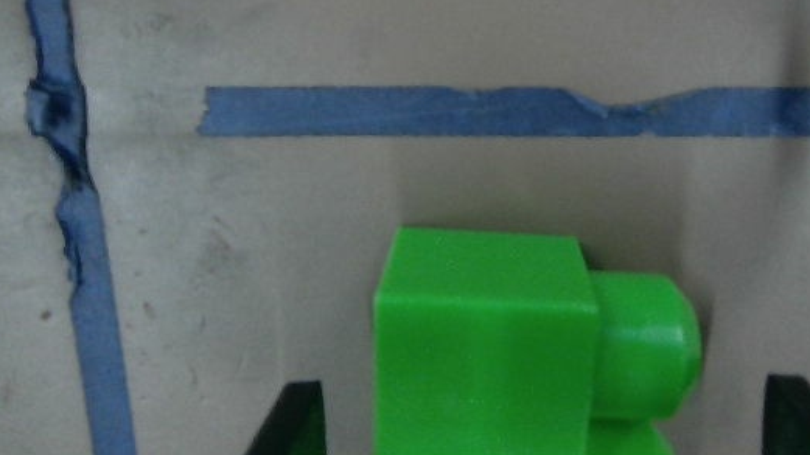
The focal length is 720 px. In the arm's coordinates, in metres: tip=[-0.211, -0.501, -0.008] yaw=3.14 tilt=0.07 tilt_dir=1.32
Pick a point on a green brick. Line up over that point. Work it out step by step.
Green brick: pixel (499, 370)
Going straight down, the gripper lands at: (539, 395)
Error right in the picture: about -0.009 m
Error up in the picture: about 0.025 m
Picture right, in the arm's axes = (cos(yaw), sin(yaw)) = (cos(3.14), sin(3.14)) = (-1.000, 0.002)
Picture up, in the arm's axes = (-sin(yaw), cos(yaw)) = (-0.002, -1.000)
Move = error right * picture right + error up * picture up = -0.009 * (-1.000, 0.002) + 0.025 * (-0.002, -1.000) = (0.009, -0.025) m
New position = tip + move = (-0.211, -0.501) + (0.009, -0.025) = (-0.202, -0.526) m
Length of the move = sqrt(0.009^2 + (-0.025)^2) = 0.027 m
Lined up to begin with (within 0.02 m)? 0.027 >= 0.02, so no
